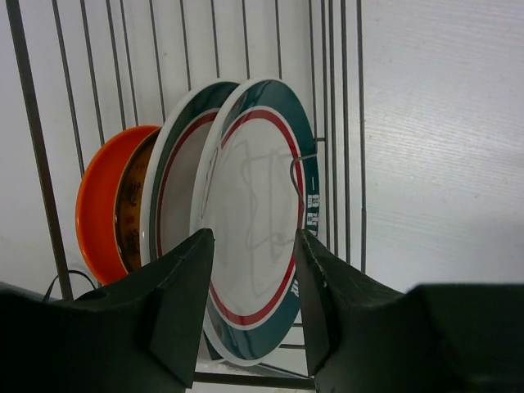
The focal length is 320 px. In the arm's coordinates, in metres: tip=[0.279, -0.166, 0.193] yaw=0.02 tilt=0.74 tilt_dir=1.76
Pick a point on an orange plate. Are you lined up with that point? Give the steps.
Orange plate: pixel (99, 187)
Spot straight below the gripper: (276, 202)
Gap right in the image ≈ -0.121 m
Gap up in the image ≈ 0.014 m
Image right, in the arm's axes = (cos(yaw), sin(yaw)) = (cos(0.02), sin(0.02)) = (1.000, 0.020)
Image up, in the arm's axes = (-sin(yaw), cos(yaw)) = (-0.020, 1.000)
Move = gap right × image right + gap up × image up = -0.121 × (1.000, 0.020) + 0.014 × (-0.020, 1.000) = (-0.121, 0.012) m
New position = tip + move = (0.279, -0.166) + (-0.121, 0.012) = (0.158, -0.154) m
Length of the move = √((-0.121)² + 0.012²) = 0.122 m
Lined up (within 0.02 m)? 0.122 ≥ 0.02, so no
